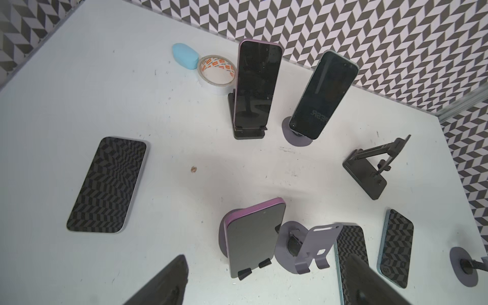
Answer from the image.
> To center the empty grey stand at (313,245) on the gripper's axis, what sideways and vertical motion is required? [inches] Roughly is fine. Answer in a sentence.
The alignment correction needed for the empty grey stand at (313,245) in gripper coordinates is 3 inches right and 5 inches down.
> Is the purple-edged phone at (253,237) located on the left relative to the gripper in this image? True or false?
True.
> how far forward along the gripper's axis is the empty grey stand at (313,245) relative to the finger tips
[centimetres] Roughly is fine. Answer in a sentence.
The empty grey stand at (313,245) lies ahead of the gripper tips, along the gripper axis, by 12 centimetres.
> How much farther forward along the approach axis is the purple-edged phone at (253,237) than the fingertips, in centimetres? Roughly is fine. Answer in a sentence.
Looking down the gripper's axis, the fingertips are behind the purple-edged phone at (253,237) by 9 centimetres.
